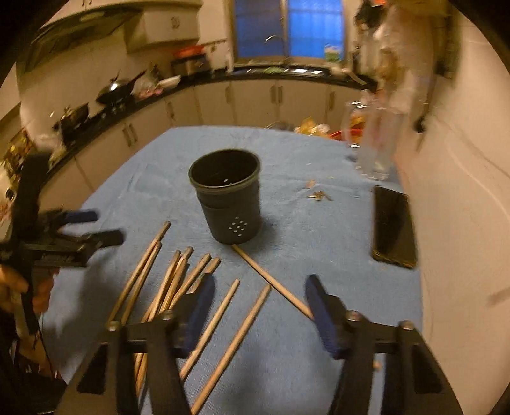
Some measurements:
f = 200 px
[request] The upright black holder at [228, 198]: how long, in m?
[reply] The actual length of the upright black holder at [228, 198] is close to 0.120 metres.
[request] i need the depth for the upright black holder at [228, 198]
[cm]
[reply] Seen from the camera, the upright black holder at [228, 198] lies at a depth of 19.6 centimetres.
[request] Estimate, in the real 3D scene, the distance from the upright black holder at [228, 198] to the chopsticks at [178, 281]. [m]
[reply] The upright black holder at [228, 198] and the chopsticks at [178, 281] sit about 0.121 metres from each other.
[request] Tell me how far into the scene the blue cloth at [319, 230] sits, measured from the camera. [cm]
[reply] The estimated depth of the blue cloth at [319, 230] from the camera is 26.4 centimetres.
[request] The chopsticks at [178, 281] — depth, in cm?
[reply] The depth of the chopsticks at [178, 281] is 22.2 centimetres.
